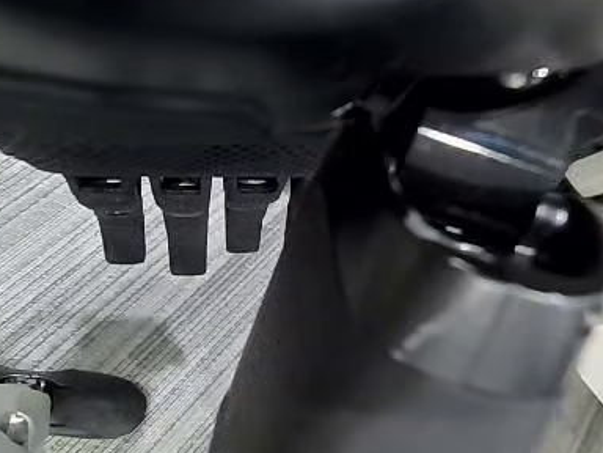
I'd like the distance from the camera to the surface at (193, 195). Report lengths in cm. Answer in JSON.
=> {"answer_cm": 15.0}
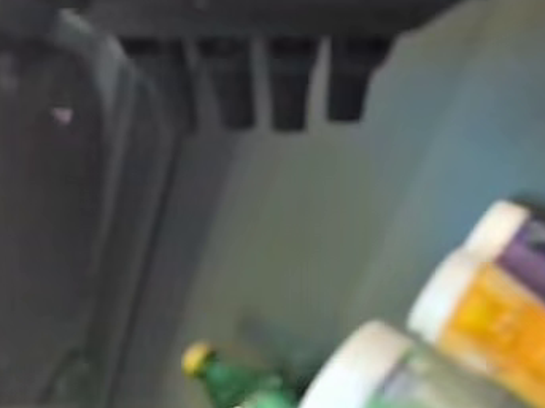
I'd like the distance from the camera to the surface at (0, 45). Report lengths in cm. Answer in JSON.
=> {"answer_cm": 16.2}
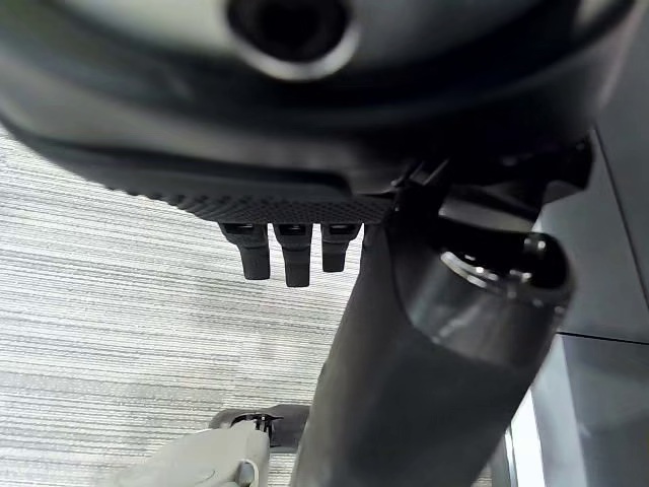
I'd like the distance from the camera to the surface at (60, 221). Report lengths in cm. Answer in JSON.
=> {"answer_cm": 52.4}
